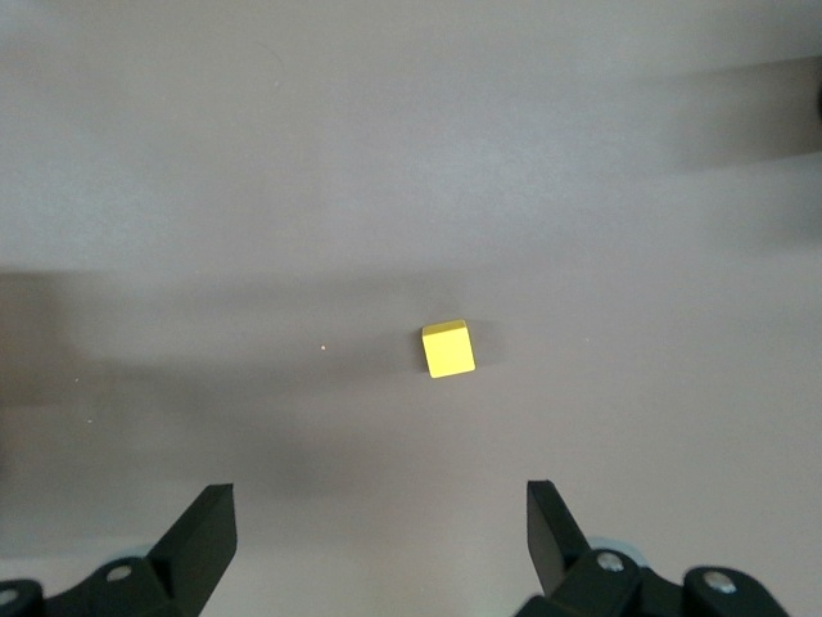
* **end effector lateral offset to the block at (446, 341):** right by 1.9 inches
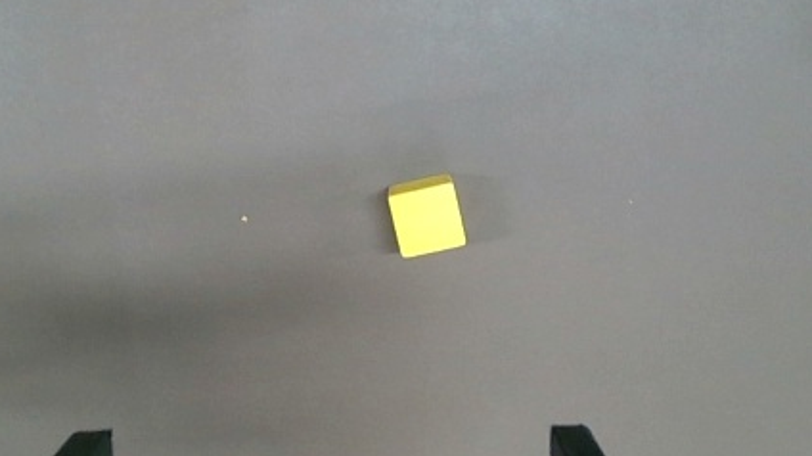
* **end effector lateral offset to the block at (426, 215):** right by 1.9 inches
